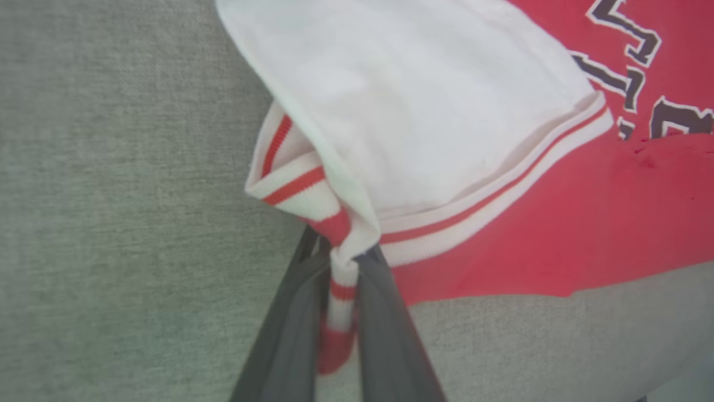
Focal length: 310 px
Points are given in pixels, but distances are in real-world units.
As the crow flies, the point at x=592, y=109 to the point at x=98, y=191 is 8.2 in.
The point at x=55, y=365 sits 3.6 in from the camera.
The depth of the point at x=98, y=191 is 3.7 in.
The range from the camera to the point at x=60, y=22 is 3.5 in.
The point at x=95, y=210 sits 3.7 in from the camera.
From the look of it, the point at x=592, y=109 is 5.8 in from the camera.
From the lens, the point at x=639, y=4 is about 6.4 in away.
